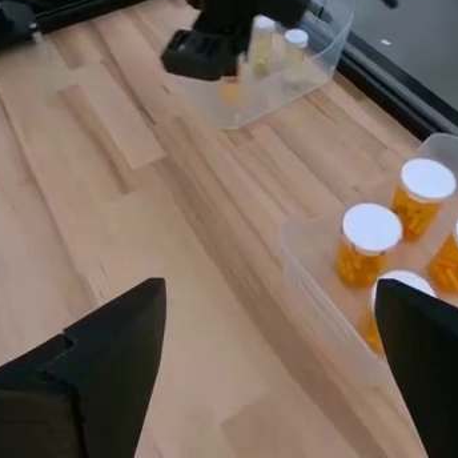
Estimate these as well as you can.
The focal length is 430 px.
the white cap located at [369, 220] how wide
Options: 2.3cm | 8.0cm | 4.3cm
4.3cm
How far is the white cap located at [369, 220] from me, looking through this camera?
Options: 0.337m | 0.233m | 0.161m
0.337m
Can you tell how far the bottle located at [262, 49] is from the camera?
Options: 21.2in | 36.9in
21.2in
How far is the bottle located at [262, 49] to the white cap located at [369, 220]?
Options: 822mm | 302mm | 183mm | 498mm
302mm
